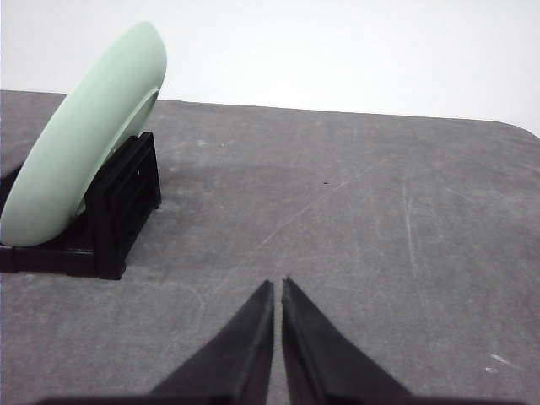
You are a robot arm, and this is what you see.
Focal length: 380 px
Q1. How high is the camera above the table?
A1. 21.8 cm.

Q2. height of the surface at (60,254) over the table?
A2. 2.1 cm.

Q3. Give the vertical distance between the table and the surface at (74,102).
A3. 14.8 cm.

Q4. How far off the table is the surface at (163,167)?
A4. 0.0 cm.

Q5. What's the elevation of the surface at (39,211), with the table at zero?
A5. 8.3 cm.

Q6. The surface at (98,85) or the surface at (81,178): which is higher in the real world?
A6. The surface at (98,85).

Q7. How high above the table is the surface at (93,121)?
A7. 13.5 cm.

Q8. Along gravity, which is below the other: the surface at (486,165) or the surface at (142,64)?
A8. The surface at (486,165).

